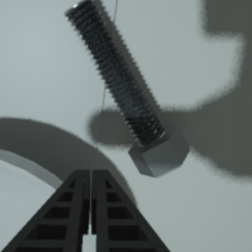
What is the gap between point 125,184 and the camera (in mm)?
251

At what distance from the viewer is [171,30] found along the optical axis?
224 mm

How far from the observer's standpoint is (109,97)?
23.4cm

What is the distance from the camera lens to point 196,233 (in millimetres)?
263

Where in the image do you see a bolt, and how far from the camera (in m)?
(152, 138), 0.216 m

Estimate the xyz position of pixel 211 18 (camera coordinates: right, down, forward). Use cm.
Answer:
(5.2, -6.6, 22.3)

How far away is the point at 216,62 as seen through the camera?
23.0 centimetres

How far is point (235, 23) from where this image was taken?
0.22 metres

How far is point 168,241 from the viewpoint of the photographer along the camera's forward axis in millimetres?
265

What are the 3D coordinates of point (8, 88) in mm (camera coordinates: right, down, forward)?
(-79, -25, 228)

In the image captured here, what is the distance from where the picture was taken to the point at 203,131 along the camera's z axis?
242 mm

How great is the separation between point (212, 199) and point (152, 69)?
104 mm

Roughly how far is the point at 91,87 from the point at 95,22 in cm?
4.6
